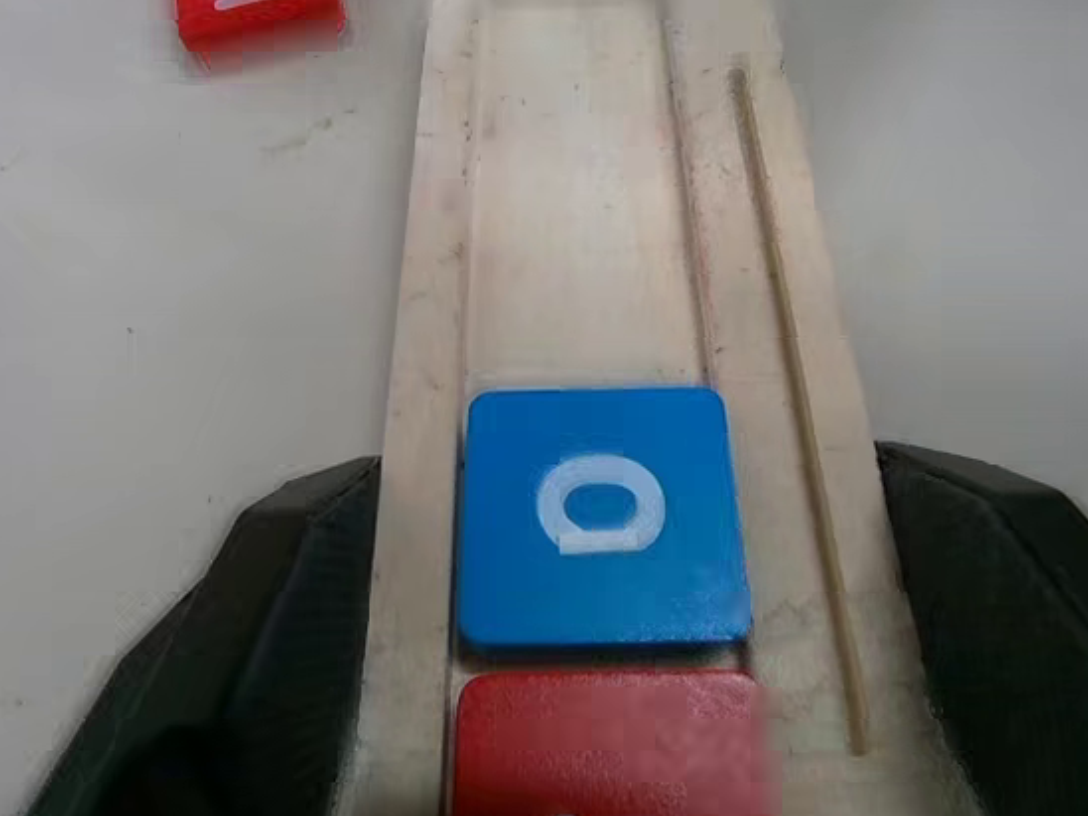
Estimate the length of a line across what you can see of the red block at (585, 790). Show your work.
True span ~ 3.2 cm
Endpoints: (453, 790), (773, 790)
Span in the image = 773 - 453 = 320 px
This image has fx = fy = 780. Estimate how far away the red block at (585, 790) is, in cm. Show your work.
Distance from the camera = focal length * true span / span in the image = 780 * 3.2 / 320 = 7.8 cm
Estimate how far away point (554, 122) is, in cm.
13.4
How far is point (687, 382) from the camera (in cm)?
11.2
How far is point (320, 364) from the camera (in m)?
0.117
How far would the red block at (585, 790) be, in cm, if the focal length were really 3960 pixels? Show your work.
Distance from the camera = focal length * true span / span in the image = 3960 * 3.2 / 320 = 39.6 cm
